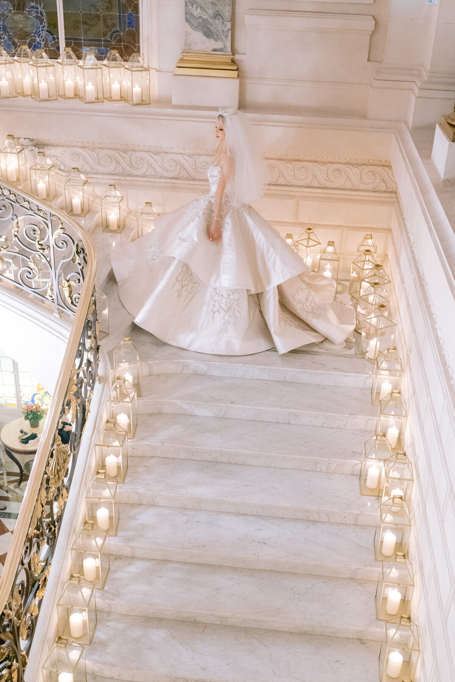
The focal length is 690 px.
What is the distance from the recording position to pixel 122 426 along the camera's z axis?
4.79 m

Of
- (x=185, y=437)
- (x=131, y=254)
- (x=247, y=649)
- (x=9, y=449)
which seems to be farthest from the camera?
(x=9, y=449)

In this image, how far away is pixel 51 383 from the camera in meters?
5.48

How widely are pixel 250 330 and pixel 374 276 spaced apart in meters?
1.47

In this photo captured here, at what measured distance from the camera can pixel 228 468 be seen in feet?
15.6

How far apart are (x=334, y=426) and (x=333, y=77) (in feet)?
12.0

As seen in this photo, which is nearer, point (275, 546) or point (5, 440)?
point (275, 546)

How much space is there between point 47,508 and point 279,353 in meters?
2.21

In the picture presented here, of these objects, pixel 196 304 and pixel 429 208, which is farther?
pixel 196 304

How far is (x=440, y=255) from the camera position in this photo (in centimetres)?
384

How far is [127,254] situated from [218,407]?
5.56 ft

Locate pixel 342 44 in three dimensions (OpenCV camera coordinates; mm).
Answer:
(1104, -2852, 6602)

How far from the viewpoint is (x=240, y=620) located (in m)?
4.04

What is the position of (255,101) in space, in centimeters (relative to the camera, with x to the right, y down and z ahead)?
(28, -241, 690)

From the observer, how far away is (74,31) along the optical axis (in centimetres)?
705

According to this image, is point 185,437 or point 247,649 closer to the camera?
point 247,649

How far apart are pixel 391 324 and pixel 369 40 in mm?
2969

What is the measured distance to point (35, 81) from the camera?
23.3 ft

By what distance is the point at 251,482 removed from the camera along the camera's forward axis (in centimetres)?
464

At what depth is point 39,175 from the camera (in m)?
6.91

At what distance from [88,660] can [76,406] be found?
145 centimetres

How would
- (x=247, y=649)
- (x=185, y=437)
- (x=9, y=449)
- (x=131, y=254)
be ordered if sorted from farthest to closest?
(x=9, y=449) > (x=131, y=254) > (x=185, y=437) > (x=247, y=649)

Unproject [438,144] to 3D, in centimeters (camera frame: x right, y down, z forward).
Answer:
(154, -143, 500)
